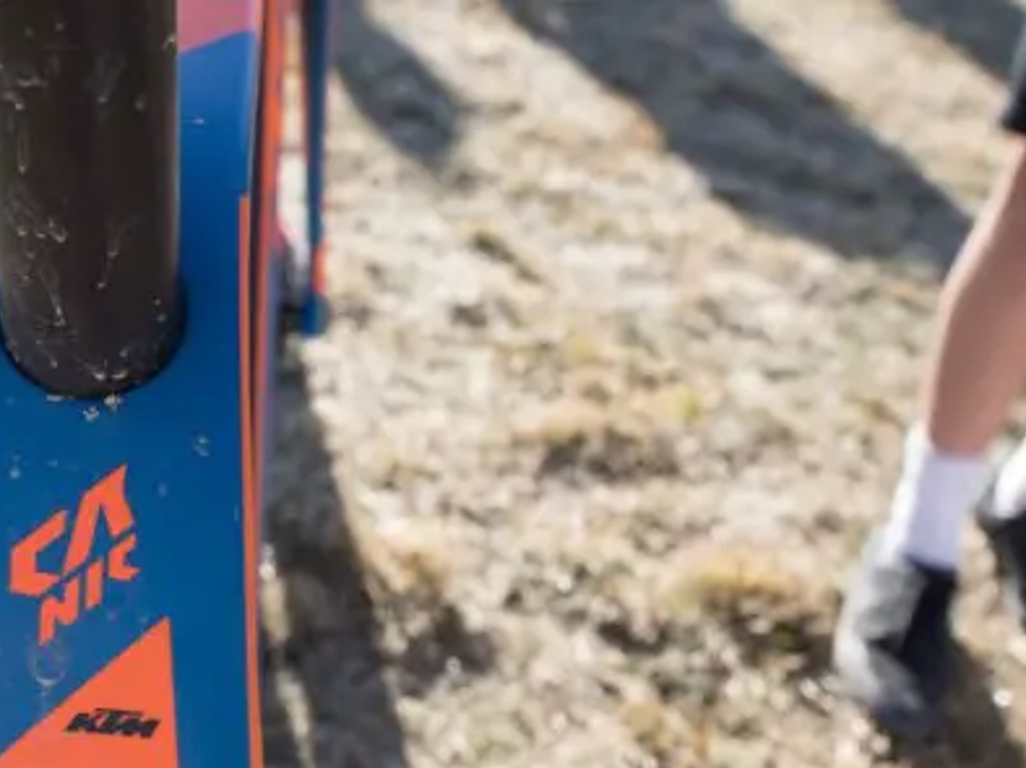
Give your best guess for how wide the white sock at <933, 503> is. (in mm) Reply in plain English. The white sock at <933, 503> is roughly 68 millimetres across.
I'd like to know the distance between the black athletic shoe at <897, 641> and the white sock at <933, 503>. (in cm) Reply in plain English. A string stretched from the black athletic shoe at <897, 641> to the white sock at <933, 503> would measure 13.0 centimetres.
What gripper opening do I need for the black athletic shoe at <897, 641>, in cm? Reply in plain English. The width of the black athletic shoe at <897, 641> is 10.3 centimetres.
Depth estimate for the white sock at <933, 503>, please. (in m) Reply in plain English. The white sock at <933, 503> is at a depth of 1.883 metres.
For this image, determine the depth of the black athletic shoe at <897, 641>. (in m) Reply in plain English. The black athletic shoe at <897, 641> is at a depth of 1.911 metres.
